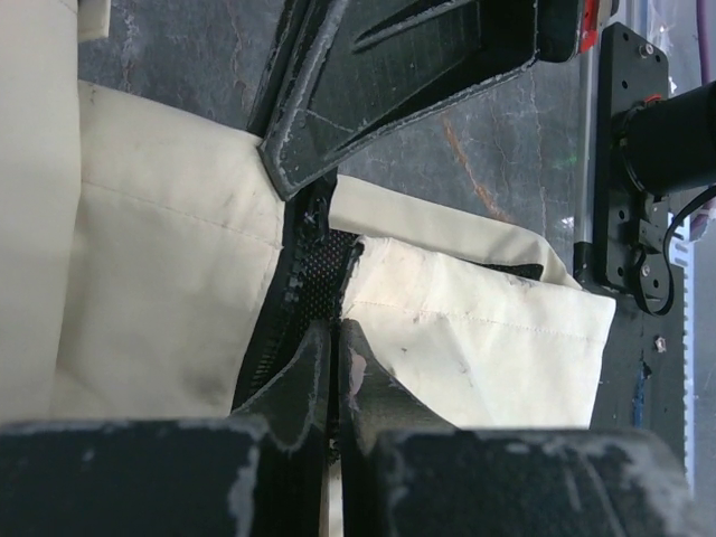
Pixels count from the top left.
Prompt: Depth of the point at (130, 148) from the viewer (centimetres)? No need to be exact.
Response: approximately 11cm

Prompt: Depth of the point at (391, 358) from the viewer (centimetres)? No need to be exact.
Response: approximately 19cm

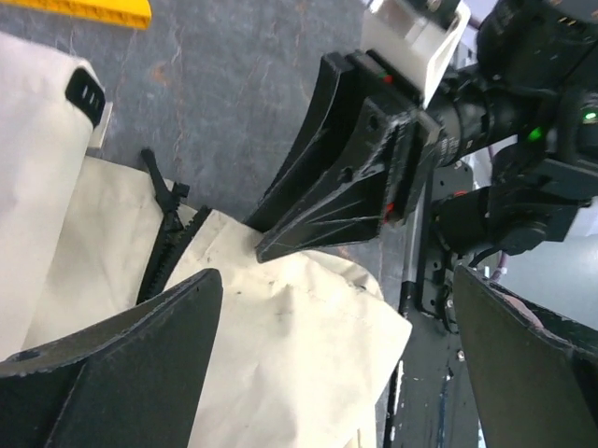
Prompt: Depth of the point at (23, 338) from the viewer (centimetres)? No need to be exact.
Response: approximately 22cm

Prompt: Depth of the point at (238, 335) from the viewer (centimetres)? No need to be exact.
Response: approximately 25cm

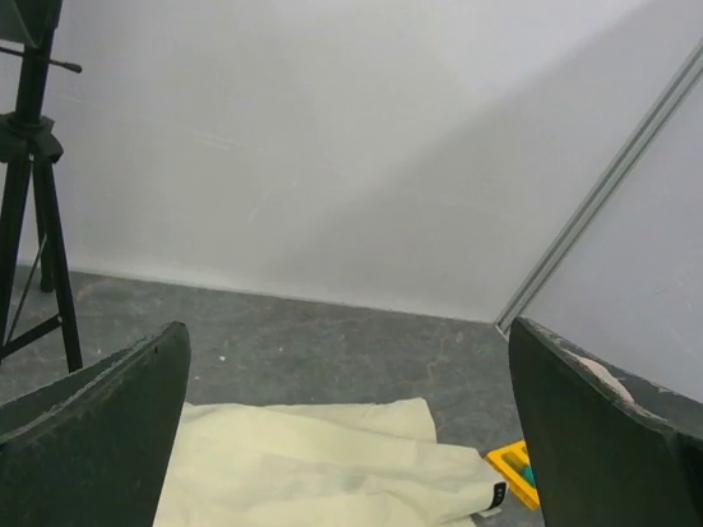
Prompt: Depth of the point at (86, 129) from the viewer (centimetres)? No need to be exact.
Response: approximately 69cm

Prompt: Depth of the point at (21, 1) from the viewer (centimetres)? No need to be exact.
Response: approximately 41cm

